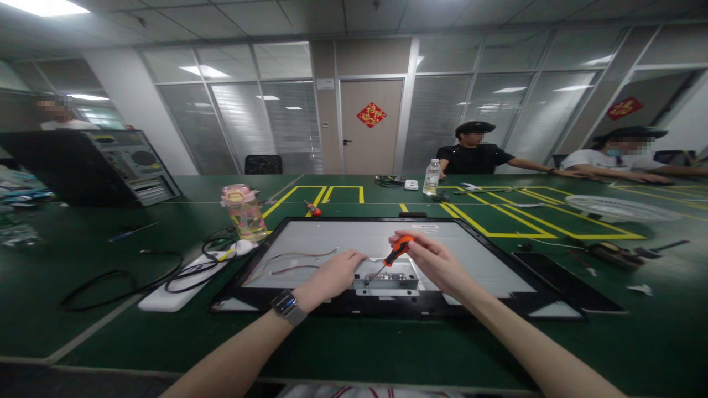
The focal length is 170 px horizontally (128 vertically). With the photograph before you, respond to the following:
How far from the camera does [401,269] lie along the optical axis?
35.0 centimetres

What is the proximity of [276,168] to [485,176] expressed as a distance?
2031 millimetres

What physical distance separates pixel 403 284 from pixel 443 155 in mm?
1566

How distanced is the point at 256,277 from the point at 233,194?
0.823ft

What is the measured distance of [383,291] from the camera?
315 millimetres

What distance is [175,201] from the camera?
951 mm

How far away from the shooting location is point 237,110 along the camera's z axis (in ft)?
9.71

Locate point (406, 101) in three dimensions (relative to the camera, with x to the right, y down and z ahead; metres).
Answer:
(0.886, -1.855, 2.615)

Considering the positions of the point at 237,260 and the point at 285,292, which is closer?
the point at 285,292

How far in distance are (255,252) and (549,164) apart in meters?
5.74

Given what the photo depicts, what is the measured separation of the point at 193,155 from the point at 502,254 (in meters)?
4.95

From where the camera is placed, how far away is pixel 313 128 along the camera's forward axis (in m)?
2.94

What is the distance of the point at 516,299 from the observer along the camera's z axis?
30.1 cm

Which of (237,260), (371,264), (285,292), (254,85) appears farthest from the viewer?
(254,85)

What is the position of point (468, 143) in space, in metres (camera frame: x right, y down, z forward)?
(1.070, -0.578, 1.523)

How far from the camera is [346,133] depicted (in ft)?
9.87

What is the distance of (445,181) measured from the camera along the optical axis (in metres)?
1.13

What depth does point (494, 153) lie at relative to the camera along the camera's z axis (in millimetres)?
1516

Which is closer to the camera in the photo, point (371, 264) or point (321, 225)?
point (371, 264)

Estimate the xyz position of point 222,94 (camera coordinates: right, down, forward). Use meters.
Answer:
(-2.057, -2.105, 2.745)

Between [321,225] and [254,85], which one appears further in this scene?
[254,85]

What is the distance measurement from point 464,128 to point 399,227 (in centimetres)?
153.9

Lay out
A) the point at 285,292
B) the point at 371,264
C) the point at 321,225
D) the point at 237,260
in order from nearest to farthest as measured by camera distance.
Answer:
the point at 285,292
the point at 371,264
the point at 237,260
the point at 321,225
